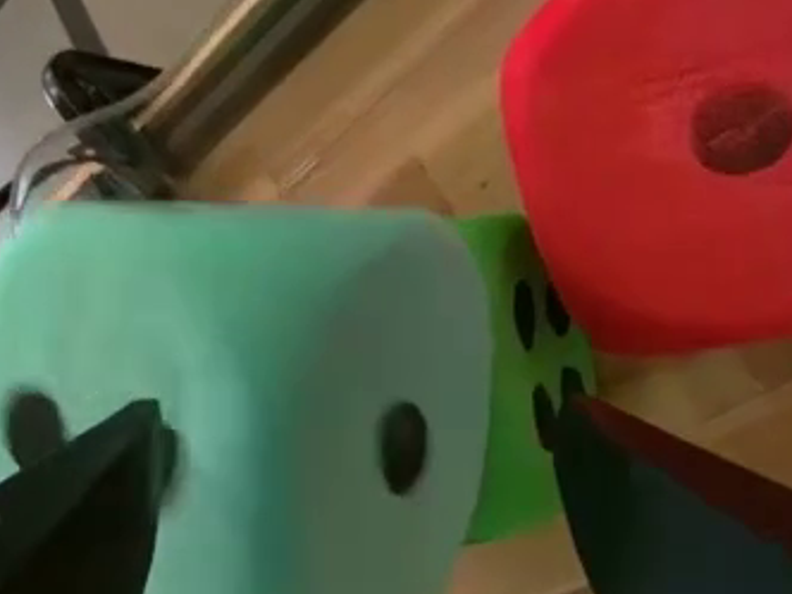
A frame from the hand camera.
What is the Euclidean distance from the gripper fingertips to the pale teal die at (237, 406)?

0.7 inches.

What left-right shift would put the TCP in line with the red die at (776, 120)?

Right 3.0 inches.

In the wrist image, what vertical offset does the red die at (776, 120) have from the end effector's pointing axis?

Up 1.5 inches.

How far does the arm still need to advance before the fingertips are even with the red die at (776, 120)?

1.7 inches.

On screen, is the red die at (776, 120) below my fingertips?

No.

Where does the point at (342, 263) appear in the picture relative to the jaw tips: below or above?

Above.

